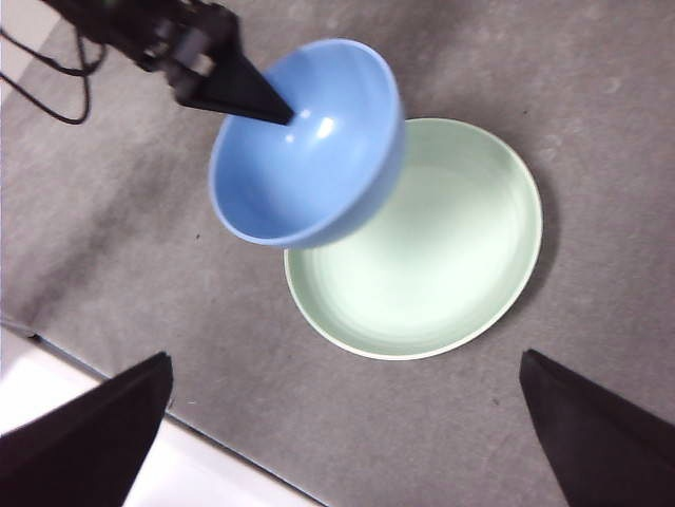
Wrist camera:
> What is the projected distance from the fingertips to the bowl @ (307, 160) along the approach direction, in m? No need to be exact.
0.24 m
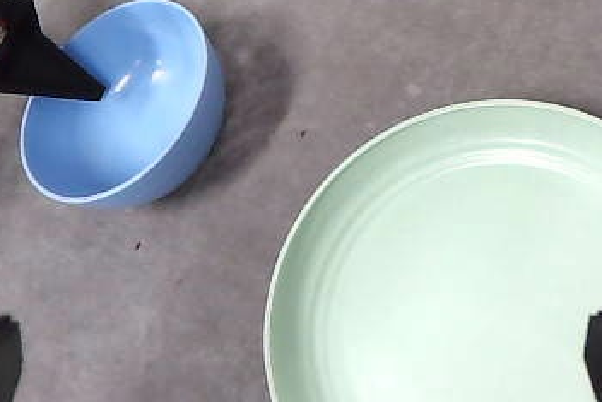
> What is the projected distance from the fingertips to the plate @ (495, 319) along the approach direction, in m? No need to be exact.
0.19 m
